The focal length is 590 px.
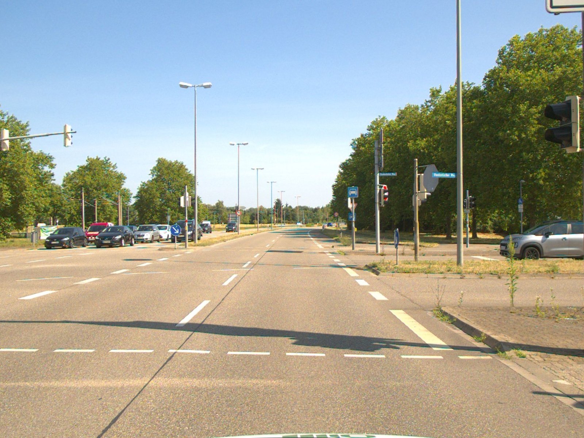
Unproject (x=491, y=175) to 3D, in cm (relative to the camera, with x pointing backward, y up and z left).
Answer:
(-4546, 321, -1545)

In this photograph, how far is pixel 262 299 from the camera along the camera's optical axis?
12.2 meters

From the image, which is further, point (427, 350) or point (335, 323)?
point (335, 323)

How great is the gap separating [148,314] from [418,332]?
14.5 ft

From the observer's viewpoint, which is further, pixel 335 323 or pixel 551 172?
pixel 551 172

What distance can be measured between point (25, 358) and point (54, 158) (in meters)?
65.8

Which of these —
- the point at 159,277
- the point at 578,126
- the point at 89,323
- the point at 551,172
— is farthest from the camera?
the point at 551,172

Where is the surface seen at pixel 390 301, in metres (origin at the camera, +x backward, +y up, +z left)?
(-12.12, -1.61, -2.02)

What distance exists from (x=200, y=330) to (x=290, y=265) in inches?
505

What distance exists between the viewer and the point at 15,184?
2420 inches

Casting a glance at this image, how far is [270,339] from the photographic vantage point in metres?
8.02

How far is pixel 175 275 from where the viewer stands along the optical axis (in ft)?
57.7

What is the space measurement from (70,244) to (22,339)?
1380 inches

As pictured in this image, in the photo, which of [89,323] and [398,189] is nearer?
[89,323]

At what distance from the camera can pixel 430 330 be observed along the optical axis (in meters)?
8.67

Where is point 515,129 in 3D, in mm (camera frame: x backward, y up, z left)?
(-41491, 6026, -15801)

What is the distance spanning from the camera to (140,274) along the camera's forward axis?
1769cm

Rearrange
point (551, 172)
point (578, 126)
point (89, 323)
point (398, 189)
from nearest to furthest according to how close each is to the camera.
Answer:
point (578, 126), point (89, 323), point (551, 172), point (398, 189)

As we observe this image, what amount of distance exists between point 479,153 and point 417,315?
37.7 m

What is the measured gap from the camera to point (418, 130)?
59.7 m

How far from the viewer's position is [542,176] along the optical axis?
42518mm

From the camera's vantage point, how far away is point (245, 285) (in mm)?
14770

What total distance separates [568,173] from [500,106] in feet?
22.3
